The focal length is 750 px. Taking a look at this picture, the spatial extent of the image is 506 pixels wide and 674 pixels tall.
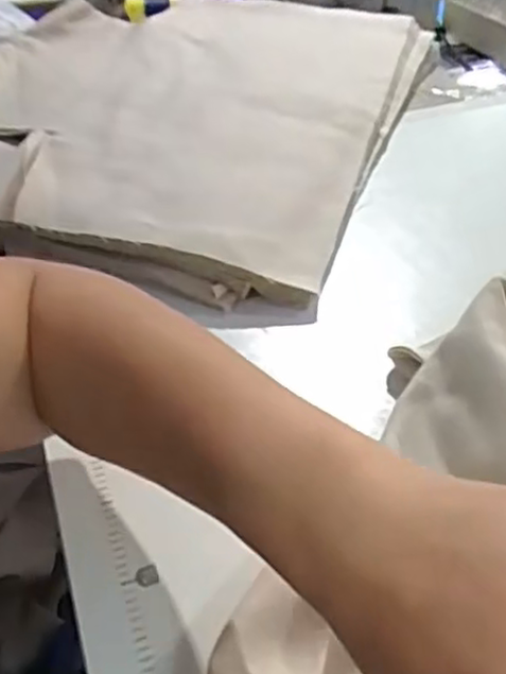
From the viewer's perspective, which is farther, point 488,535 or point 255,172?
point 255,172

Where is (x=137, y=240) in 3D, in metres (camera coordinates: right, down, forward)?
(-0.080, -0.067, 0.518)

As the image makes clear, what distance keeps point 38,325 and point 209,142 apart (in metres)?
0.31

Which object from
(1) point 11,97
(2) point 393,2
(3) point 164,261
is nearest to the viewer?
(3) point 164,261

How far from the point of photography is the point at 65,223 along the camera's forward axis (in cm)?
52.6

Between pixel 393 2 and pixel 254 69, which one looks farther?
pixel 393 2

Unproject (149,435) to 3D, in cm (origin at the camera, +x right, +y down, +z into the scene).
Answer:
(-4.1, 3.9, 29.9)

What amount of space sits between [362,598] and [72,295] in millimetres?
191

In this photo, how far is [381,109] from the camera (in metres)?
0.65

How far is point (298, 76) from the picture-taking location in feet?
2.29

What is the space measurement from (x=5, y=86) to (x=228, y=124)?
0.25 metres

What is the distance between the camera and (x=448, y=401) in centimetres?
40.1

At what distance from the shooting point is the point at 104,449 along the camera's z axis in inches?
13.72

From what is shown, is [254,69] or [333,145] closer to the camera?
[333,145]

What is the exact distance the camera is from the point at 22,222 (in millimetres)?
535

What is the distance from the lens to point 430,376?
0.41m

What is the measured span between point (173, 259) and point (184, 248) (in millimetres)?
11

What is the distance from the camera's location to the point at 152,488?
27.98 inches

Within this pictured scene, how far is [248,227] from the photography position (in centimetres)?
52.2

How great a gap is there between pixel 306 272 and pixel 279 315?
3.5cm

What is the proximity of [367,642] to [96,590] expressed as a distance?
18.5 cm

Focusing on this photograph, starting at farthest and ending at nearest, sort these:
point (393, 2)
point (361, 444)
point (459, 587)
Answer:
point (393, 2) → point (361, 444) → point (459, 587)

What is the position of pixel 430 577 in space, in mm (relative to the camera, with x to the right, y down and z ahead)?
(46, 63, 200)
